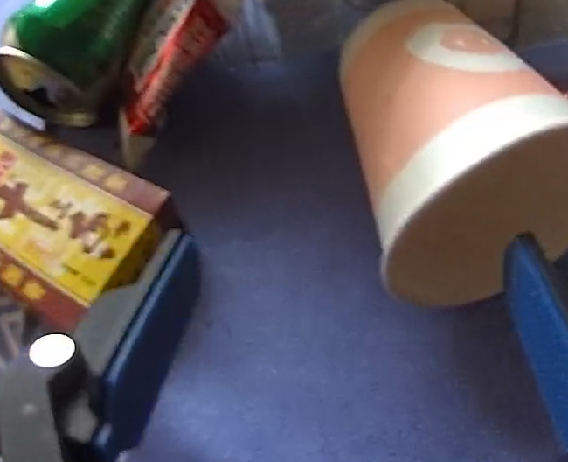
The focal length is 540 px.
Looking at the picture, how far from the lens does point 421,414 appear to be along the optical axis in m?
0.149

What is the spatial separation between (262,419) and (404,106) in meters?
0.100

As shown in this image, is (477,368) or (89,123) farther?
(89,123)

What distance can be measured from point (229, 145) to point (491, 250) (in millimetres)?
117

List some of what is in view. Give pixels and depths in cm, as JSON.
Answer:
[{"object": "green can", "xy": [78, 24], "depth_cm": 18.8}, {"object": "pink paper cup", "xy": [473, 157], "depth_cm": 11.2}, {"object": "blue tablecloth", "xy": [341, 437], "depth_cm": 15.0}]

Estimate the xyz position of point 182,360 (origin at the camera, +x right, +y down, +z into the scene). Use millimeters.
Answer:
(-33, 43, 171)

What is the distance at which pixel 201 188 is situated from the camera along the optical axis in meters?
0.207

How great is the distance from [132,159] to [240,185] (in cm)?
4.3

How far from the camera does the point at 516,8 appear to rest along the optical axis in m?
0.177

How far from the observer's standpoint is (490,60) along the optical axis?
5.19 inches

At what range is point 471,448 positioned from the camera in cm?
14.0

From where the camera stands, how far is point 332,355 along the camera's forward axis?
0.164 metres

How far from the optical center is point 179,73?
0.184 m

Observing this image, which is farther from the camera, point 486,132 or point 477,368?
point 477,368

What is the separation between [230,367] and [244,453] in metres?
0.029

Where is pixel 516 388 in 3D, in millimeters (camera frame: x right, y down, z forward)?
(67, 50, 146)

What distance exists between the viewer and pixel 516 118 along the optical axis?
0.113 metres

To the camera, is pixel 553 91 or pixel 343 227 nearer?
pixel 553 91
